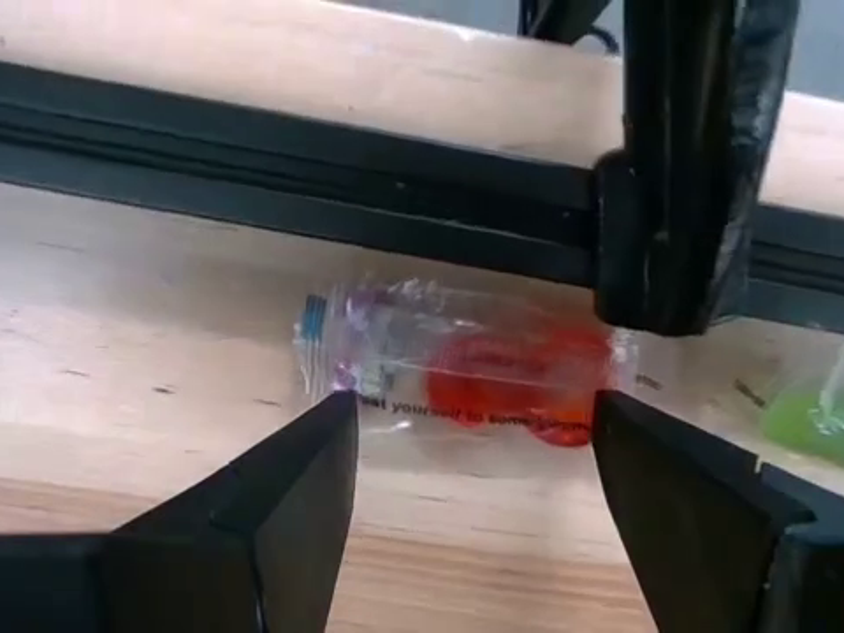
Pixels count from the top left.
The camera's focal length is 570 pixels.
You're trying to reach the green sweet packet located at x=841, y=431. Move left or right?
Right, as far as I can tell.

Relative to the TCP, is the black frame rail located at x=208, y=167 off to the right? Reply YES or NO.
NO

how much further does the gripper need to advance to be level with the green sweet packet located at x=841, y=431
No need to be exact.
9mm in the pointing direction.

How far forward is the red sweet located at x=461, y=373, measured from the fingertips along where the gripper points? No need to be exact.
Estimated 12mm.

Before grasping the red sweet located at x=461, y=373, what lateral and vertical alignment move is needed? No need to be exact.
That's 4mm left and 3mm up.

Need the vertical delta between the gripper's pointing axis and the black frame rail located at x=208, y=167 in tool coordinates. No need to be exact.
Offset is 45mm up.

